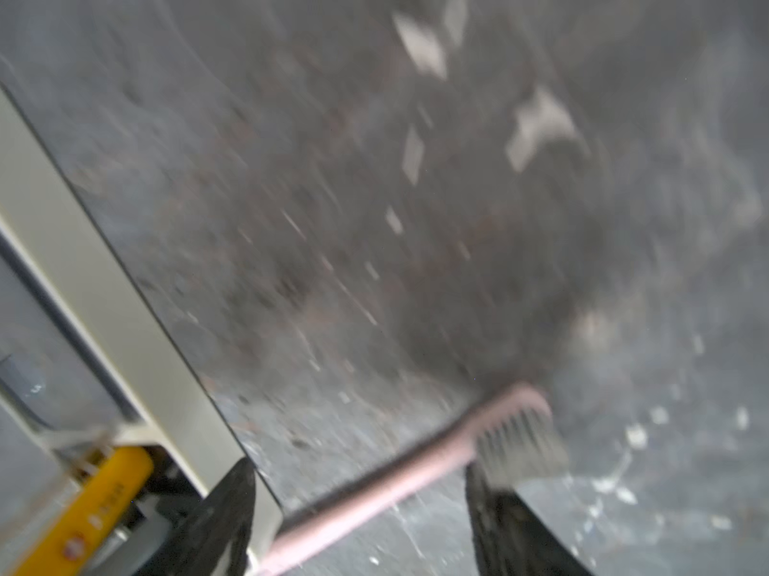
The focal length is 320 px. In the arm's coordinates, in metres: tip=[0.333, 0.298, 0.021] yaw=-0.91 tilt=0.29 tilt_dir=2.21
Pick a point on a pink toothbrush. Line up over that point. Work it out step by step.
Pink toothbrush: pixel (402, 479)
Where the gripper would land: (378, 442)
Offset right in the image: about 0.008 m
Offset up in the image: about -0.014 m
Image right, in the arm's axes = (cos(yaw), sin(yaw)) = (cos(-0.91), sin(-0.91)) = (0.614, -0.790)
Image up, in the arm's axes = (-sin(yaw), cos(yaw)) = (0.790, 0.614)
Move = offset right * image right + offset up * image up = 0.008 * (0.614, -0.790) + (-0.014) * (0.790, 0.614) = (-0.006, -0.015) m
New position = tip + move = (0.333, 0.298) + (-0.006, -0.015) = (0.327, 0.283) m
Distance to move = sqrt((-0.006)^2 + (-0.015)^2) = 0.016 m
Lined up already (within 0.02 m)? 0.016 < 0.02, so yes
